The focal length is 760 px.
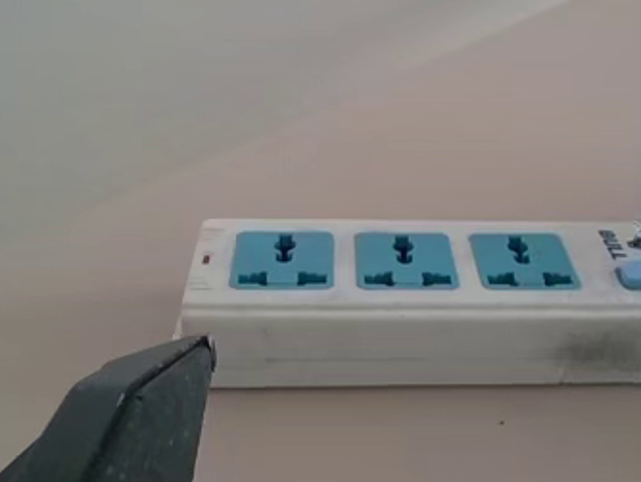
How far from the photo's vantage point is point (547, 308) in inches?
9.72

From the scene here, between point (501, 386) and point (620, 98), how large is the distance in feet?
0.990

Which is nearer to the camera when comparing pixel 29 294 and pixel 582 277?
pixel 582 277

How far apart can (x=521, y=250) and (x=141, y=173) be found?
20.5 centimetres

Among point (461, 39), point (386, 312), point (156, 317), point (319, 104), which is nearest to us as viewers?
point (386, 312)

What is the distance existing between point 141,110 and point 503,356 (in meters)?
0.286

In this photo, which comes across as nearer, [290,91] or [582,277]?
[582,277]

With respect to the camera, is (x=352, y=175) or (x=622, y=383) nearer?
(x=622, y=383)

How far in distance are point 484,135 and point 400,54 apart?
0.132m

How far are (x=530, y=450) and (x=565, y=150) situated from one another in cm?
23.1

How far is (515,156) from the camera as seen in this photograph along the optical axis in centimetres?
41.9

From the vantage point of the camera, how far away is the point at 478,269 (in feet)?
0.853

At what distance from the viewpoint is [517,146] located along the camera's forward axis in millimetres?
429

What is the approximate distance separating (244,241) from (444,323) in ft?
0.253

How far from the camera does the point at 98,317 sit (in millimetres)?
300

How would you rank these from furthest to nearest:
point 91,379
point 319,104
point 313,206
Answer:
point 319,104 > point 313,206 > point 91,379

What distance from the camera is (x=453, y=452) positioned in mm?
242

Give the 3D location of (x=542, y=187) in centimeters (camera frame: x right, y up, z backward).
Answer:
(11.6, 2.8, -39.1)

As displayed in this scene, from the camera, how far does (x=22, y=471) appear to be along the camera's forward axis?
0.219 feet

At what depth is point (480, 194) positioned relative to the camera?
0.381 meters

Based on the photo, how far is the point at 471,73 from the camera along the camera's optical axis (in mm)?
521

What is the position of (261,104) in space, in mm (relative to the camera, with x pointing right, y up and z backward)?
(-33, 81, -466)

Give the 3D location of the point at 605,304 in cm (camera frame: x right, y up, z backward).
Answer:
(9.6, -2.1, -24.6)
